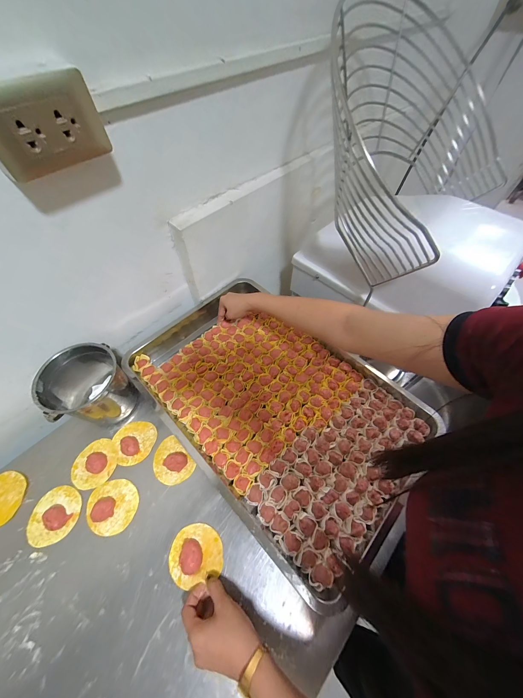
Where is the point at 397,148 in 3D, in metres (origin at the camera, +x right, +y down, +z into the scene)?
(0.331, -0.485, 0.600)

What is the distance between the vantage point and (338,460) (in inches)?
17.70

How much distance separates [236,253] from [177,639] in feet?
2.300

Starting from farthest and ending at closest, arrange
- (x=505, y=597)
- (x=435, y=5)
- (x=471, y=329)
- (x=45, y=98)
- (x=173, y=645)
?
(x=435, y=5) → (x=173, y=645) → (x=45, y=98) → (x=471, y=329) → (x=505, y=597)

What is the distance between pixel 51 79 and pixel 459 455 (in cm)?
52.4

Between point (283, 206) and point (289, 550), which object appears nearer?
point (289, 550)

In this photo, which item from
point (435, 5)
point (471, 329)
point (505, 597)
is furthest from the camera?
point (435, 5)

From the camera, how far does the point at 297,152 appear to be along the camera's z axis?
60.7 centimetres

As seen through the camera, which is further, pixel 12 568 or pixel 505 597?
pixel 12 568

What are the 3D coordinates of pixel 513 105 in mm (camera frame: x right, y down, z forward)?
(659, -635, 647)

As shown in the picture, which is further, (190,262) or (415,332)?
(190,262)

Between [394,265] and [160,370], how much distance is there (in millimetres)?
527

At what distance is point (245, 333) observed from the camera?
1.956 feet

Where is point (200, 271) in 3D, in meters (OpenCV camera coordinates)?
(-0.139, -0.176, 0.567)

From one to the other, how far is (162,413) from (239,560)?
0.280 metres

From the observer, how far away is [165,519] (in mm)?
425

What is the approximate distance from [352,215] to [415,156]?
1.302 feet

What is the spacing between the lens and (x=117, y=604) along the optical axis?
367 mm

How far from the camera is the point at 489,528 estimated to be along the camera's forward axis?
0.168 meters

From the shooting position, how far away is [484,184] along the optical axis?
1.873 ft

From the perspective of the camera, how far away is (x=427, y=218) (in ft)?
2.041

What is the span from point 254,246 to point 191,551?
64.8 centimetres

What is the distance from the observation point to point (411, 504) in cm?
23.1
